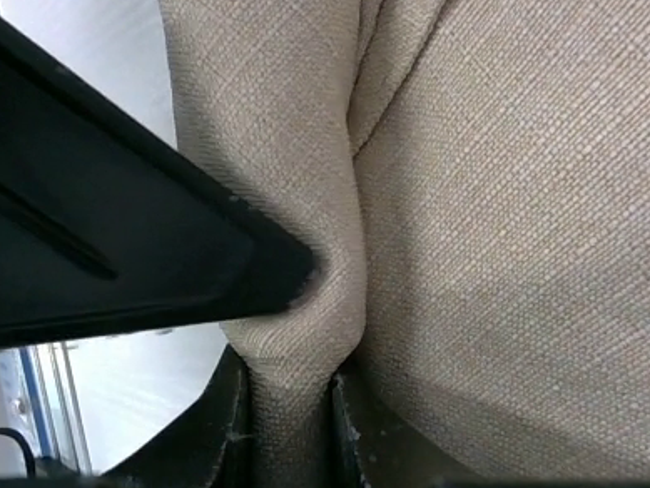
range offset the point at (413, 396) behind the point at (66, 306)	1.0 inches
